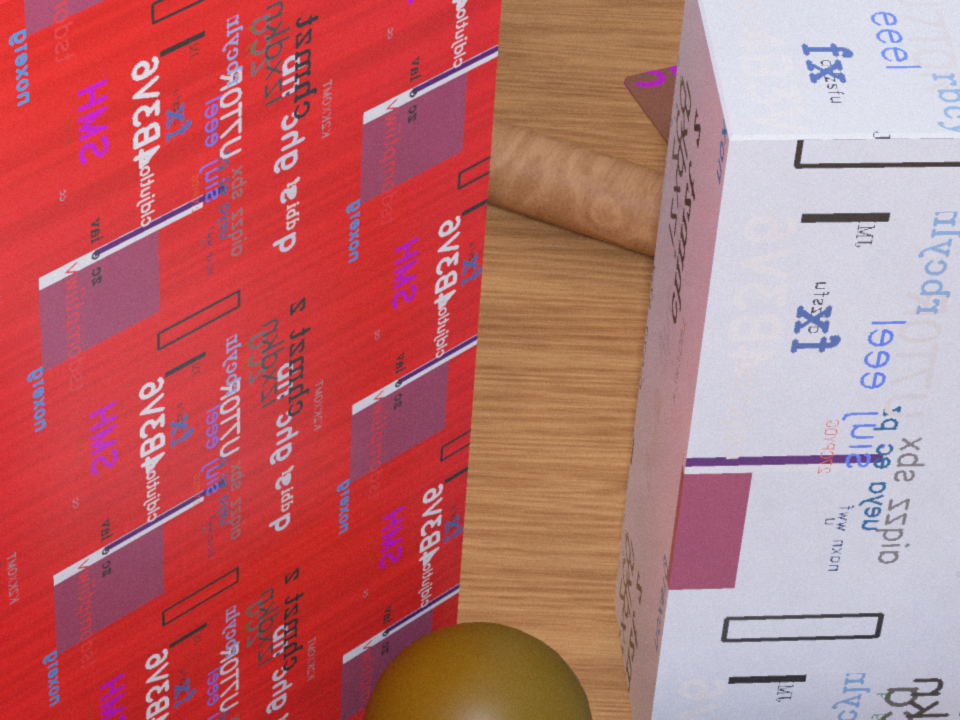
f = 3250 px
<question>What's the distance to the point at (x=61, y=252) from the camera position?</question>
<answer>0.628 meters</answer>
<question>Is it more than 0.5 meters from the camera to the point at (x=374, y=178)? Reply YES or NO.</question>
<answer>YES</answer>
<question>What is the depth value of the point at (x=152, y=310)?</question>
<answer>0.658 meters</answer>
